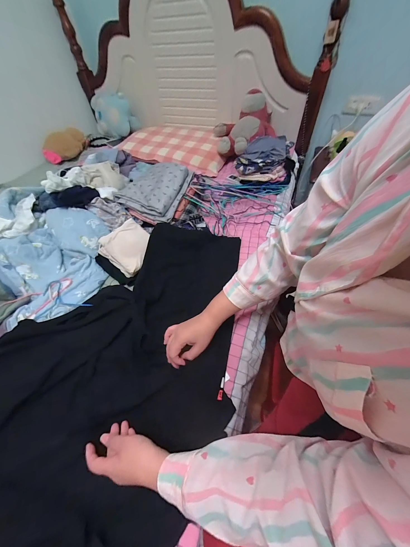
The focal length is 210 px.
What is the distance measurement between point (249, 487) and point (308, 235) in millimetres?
359

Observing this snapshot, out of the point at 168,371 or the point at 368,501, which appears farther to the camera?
the point at 168,371

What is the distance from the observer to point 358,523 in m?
0.198

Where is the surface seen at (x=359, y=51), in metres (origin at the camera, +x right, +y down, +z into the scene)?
(0.664, -0.957, 0.898)

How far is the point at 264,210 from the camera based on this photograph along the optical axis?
0.885 meters

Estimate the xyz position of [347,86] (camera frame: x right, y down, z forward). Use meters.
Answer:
(0.680, -0.897, 0.998)

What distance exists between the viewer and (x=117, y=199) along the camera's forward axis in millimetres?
832

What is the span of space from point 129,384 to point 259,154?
3.174 ft

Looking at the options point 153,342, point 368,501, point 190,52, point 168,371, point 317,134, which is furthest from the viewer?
point 317,134

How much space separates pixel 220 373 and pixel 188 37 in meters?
1.416

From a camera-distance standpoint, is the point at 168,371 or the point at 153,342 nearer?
the point at 168,371

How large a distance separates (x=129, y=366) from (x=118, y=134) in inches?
63.95

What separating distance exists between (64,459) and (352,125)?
1.682m

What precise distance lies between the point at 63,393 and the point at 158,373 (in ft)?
0.730

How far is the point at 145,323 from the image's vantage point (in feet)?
1.971

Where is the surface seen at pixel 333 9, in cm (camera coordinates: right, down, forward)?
(49.4, -101.3, 80.1)

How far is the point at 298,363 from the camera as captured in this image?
42.8 cm

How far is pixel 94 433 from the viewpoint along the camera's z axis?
0.427 metres

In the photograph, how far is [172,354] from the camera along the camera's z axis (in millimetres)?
465

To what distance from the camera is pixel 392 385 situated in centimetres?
18.6

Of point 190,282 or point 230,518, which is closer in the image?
point 230,518

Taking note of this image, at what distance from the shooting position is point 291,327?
1.531 ft

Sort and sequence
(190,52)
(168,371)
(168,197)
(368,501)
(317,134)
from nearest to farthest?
(368,501) → (168,371) → (168,197) → (190,52) → (317,134)
